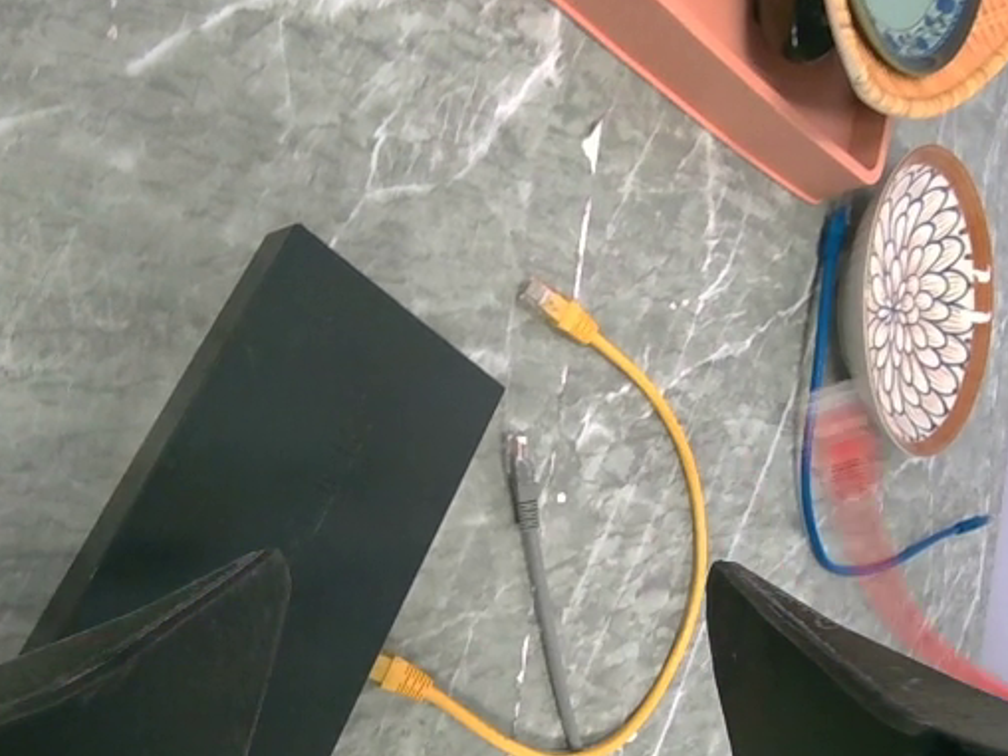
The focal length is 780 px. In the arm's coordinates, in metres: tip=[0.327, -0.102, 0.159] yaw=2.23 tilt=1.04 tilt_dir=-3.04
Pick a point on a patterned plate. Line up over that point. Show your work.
Patterned plate: at (915, 36)
Spot straight below the gripper: (247, 518)
Offset right in the image ~ 0.339 m
Offset up in the image ~ 0.240 m
Image right, in the arm's axes = (cos(yaw), sin(yaw)) = (cos(2.23), sin(2.23)) = (-0.612, 0.790)
Image up, in the arm's axes = (-sin(yaw), cos(yaw)) = (-0.790, -0.612)
Move = offset right * image right + offset up * image up = 0.339 * (-0.612, 0.790) + 0.240 * (-0.790, -0.612) = (-0.397, 0.121) m
New position = tip + move = (0.327, -0.102) + (-0.397, 0.121) = (-0.070, 0.019) m
Distance to move = sqrt((-0.397)**2 + 0.121**2) = 0.415 m
Lined up to begin with (within 0.02 m)? 0.415 >= 0.02, so no
